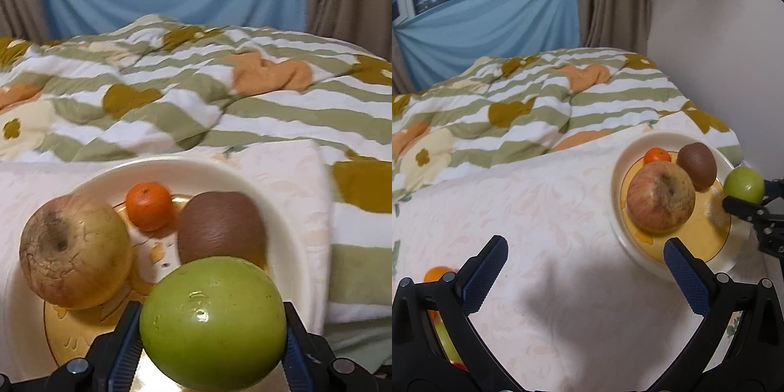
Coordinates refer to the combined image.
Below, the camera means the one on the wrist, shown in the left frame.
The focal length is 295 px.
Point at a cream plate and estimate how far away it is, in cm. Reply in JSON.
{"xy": [256, 191], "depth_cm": 19.1}
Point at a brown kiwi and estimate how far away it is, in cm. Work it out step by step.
Position in the image: (222, 227)
Edges: (175, 226), (266, 230)
Size in the image = √((266 - 175)² + (230 - 226)²) = 91 px
Real size ≈ 5.6 cm
Distance = focal length · real size / size in the image = 295 · 5.6 / 91 = 18.2 cm
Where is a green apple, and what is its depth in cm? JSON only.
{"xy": [213, 325], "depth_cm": 8.9}
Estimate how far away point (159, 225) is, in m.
0.207
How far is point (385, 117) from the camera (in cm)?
53.6
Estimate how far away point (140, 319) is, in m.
0.102
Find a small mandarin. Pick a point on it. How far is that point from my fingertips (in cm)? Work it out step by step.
Where the fingertips would meet: at (211, 317), depth ≈ 12.9 cm
Small mandarin: at (149, 206), depth ≈ 19.8 cm
Ahead = object depth - fingertip depth = 19.8 - 12.9 = 6.9 cm
Right of the fingertips ≈ -4.1 cm
Down from the fingertips ≈ -5.7 cm
Distance = √(ahead² + right² + down²) = √(6.9² + (-4.1)² + (-5.7)²) = 9.8 cm
